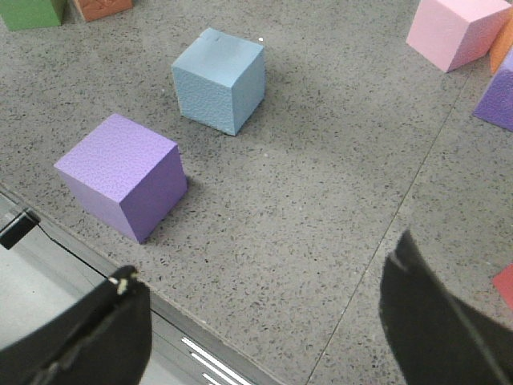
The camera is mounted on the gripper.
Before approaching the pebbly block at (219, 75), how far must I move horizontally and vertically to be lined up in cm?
3.4 centimetres to the left, 3.9 centimetres up.

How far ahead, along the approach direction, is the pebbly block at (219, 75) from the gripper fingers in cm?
23.9 centimetres.

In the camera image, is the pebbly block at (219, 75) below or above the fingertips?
Above.

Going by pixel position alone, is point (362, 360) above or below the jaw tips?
Below.

